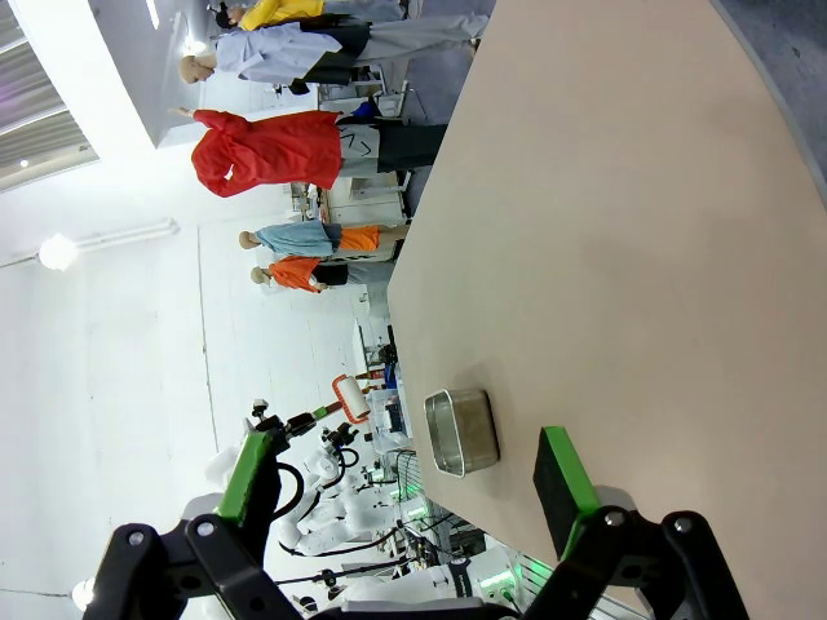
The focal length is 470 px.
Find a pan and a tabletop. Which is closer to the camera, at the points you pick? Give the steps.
Pan: pixel (461, 430), depth: about 60.2 cm
Tabletop: pixel (620, 194), depth: about 30.1 cm
Comparison: 30.1 < 60.2
Answer: tabletop
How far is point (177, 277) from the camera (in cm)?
512.6
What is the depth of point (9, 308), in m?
4.224
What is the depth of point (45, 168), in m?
3.776
